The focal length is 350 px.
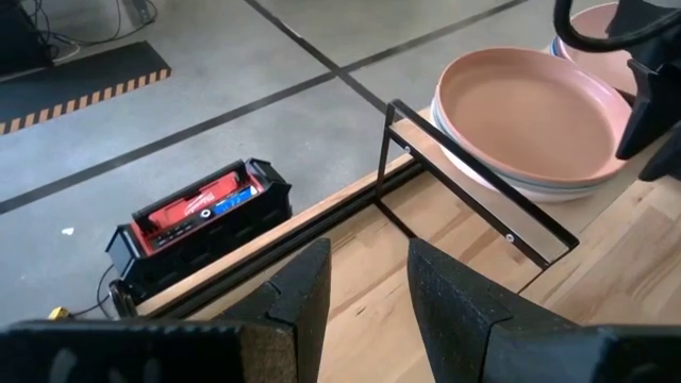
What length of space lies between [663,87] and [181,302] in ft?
1.566

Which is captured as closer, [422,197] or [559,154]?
[559,154]

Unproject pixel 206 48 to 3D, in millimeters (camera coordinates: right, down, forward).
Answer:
(-950, -1021, 2393)

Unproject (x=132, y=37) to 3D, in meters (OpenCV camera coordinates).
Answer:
(-1.518, -1.131, 2.460)

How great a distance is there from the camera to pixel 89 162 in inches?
66.31

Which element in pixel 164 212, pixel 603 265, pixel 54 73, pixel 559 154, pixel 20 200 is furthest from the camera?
pixel 54 73

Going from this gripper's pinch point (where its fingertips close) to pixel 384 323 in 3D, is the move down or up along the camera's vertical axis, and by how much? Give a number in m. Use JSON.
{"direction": "down", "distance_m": 0.126}

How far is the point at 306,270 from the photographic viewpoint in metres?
0.081

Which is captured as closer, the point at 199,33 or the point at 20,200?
the point at 20,200

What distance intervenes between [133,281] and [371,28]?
2.470 meters

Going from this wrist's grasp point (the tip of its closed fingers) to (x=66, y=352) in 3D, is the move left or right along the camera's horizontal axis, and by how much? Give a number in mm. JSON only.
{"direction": "left", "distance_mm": 39}

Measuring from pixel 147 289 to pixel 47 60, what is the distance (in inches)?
81.38

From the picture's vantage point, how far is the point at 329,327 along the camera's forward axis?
0.380 m

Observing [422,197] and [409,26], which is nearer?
[422,197]

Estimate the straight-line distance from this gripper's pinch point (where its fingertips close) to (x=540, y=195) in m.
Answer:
0.237

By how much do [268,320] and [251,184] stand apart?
1.065m

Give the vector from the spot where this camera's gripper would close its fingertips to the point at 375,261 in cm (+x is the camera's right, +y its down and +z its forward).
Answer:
(3.0, 6.5, 32.4)

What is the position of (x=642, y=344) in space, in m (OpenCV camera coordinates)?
(0.032, 0.016, 0.036)

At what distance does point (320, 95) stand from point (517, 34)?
5.875 ft

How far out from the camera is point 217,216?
1.009 metres

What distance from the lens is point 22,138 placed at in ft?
5.788

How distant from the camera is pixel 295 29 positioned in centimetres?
262.7

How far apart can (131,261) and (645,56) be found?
105.2 cm

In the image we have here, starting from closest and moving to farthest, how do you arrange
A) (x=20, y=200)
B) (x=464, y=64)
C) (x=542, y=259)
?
(x=542, y=259), (x=464, y=64), (x=20, y=200)

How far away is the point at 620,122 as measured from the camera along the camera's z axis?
13.00 inches

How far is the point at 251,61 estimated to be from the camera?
2.323 meters

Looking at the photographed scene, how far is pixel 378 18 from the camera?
279.6 cm
